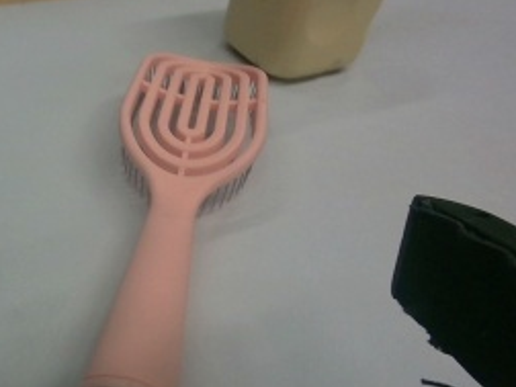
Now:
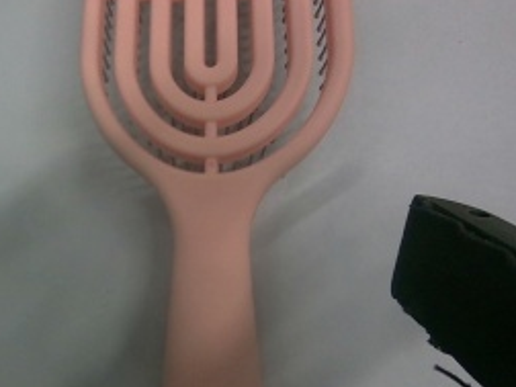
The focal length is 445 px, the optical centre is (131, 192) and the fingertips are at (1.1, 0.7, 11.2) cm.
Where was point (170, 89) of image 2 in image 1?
[167, 133]
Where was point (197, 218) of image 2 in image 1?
[168, 193]
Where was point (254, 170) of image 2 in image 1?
[206, 180]
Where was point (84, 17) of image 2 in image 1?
[127, 95]
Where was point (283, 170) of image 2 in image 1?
[222, 183]
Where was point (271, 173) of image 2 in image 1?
[215, 182]
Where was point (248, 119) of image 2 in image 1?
[206, 155]
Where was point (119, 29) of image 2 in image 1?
[145, 104]
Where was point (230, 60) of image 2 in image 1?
[201, 128]
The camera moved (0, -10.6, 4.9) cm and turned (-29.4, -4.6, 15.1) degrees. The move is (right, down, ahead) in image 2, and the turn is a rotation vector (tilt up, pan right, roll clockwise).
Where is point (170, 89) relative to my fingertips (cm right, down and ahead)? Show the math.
Match in image 1: (167, 133)
Lens distortion: small
With the camera's turn undone = (167, 133) rotated by (29.4, 4.6, -15.1) degrees = (160, -158)
Disparity in y = -158 - 89 = -247 px
Pixels from centre = -158 - 192 = -350 px
Depth = (focal length * move down - pixels from centre * move ahead) / disparity = (445 * (-10.6) - (-350) * 4.9) / (-247) = (-4717 - (-1715)) / (-247) = -3002 / (-247) = 12.2 cm
Right of the camera = (x - centre x) * depth / focal length = (170 - 131) * 12.2 / 445 = 1.1 cm
Down from the camera = (y - centre y) * depth / focal length = (89 - 192) * 12.2 / 445 = -2.8 cm
From the fingertips = (right, down, depth) - fingertips = (1.1, -2.8, 12.2) - (1.1, 0.7, 11.2) = (0.0, -3.5, 1.0) cm
Between the fingers? no
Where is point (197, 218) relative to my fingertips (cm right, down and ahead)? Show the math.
Match in image 1: (168, 193)
Lens distortion: small
With the camera's turn undone = (168, 193) rotated by (29.4, 4.6, -15.1) degrees = (178, -74)
Disparity in y = -74 - 218 = -292 px
Pixels from centre = -74 - 192 = -266 px
Depth = (focal length * move down - pixels from centre * move ahead) / disparity = (445 * (-10.6) - (-266) * 4.9) / (-292) = (-4717 - (-1303.4)) / (-292) = -3413.6 / (-292) = 11.7 cm
Right of the camera = (x - centre x) * depth / focal length = (197 - 131) * 11.7 / 445 = 1.7 cm
Down from the camera = (y - centre y) * depth / focal length = (218 - 192) * 11.7 / 445 = 0.7 cm
From the fingertips = (right, down, depth) - fingertips = (1.7, 0.7, 11.7) - (1.1, 0.7, 11.2) = (0.6, 0.0, 0.5) cm
Between the fingers? yes
